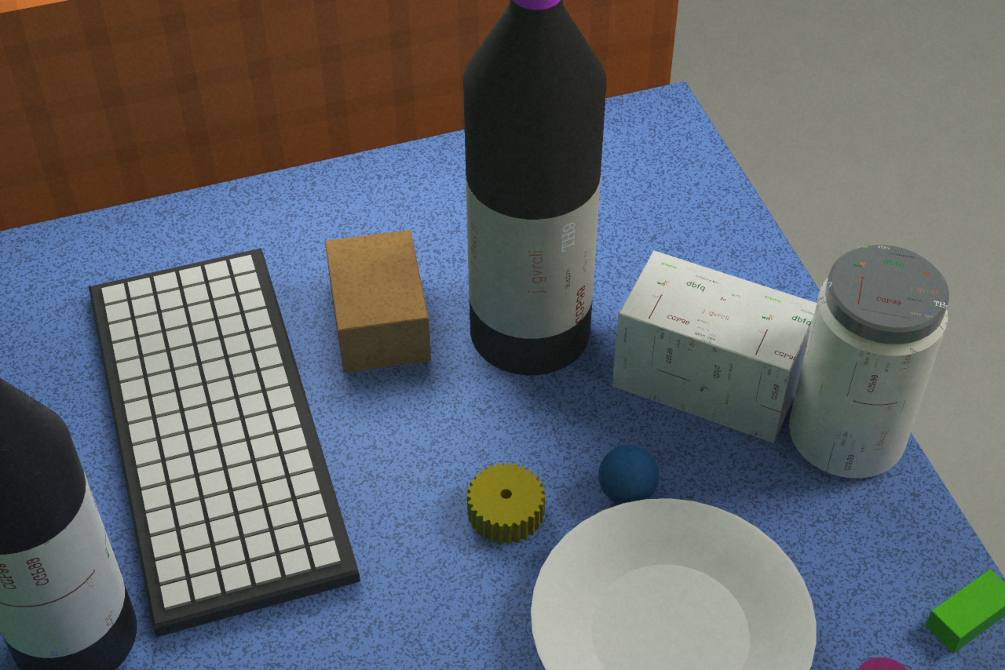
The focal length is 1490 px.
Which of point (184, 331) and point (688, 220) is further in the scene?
point (688, 220)

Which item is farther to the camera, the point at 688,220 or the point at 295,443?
the point at 688,220

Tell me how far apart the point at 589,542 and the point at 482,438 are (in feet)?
0.39

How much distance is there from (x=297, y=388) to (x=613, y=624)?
27.8cm

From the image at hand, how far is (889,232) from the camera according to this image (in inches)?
89.34

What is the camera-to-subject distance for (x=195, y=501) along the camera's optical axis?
968 millimetres

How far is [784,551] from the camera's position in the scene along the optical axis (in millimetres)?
962

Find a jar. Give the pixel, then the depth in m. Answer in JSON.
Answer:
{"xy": [868, 360], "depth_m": 0.904}

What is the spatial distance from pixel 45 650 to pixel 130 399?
0.701ft

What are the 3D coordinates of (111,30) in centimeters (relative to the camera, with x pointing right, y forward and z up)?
(-29.3, 111.8, 22.8)

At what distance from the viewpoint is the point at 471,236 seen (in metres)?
0.99

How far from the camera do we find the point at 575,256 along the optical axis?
0.98 m

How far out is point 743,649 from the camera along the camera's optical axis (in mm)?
911

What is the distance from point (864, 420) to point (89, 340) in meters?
0.55

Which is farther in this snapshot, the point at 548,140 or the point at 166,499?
the point at 166,499

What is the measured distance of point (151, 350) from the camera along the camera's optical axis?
1.05 metres

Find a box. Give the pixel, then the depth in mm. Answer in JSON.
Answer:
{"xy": [712, 345], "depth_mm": 975}

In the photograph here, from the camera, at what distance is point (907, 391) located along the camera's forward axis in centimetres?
92.9

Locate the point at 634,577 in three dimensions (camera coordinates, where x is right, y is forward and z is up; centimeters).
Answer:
(8.3, 94.5, -15.4)
